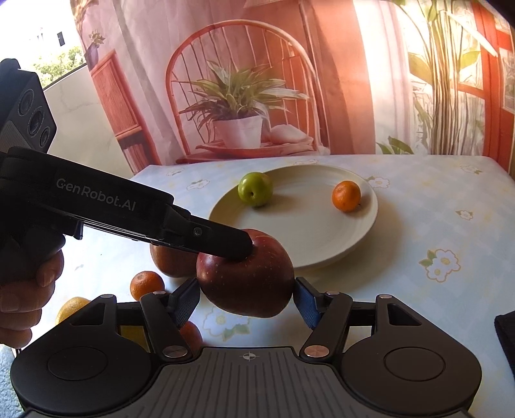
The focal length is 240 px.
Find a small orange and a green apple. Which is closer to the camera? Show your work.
Small orange: pixel (346, 193), depth ≈ 24.5 cm
Green apple: pixel (254, 187), depth ≈ 29.6 cm
Compare the depths: 24.5 < 29.6
Answer: small orange
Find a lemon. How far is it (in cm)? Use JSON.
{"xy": [76, 302], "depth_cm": 18.8}
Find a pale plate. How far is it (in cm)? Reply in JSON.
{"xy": [317, 234], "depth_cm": 25.0}
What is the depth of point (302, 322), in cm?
17.9
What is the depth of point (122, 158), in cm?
97.4
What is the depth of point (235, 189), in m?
0.330
